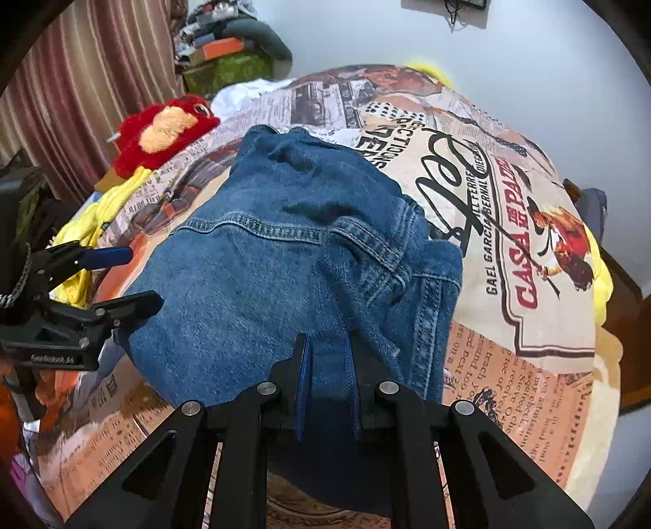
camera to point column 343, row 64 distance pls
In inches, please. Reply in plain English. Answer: From where the picture was taken, point column 343, row 64 is about 42.9in away.
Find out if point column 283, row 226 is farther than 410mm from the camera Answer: no
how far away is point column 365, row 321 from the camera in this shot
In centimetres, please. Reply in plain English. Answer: Seen from the camera, point column 365, row 321 lies at a depth of 13.0cm.
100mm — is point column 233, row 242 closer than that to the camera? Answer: no
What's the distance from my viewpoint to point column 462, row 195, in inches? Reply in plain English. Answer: Looking through the camera, point column 462, row 195 is about 9.4in away.
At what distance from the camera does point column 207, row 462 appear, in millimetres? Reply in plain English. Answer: Looking through the camera, point column 207, row 462 is about 55mm away.
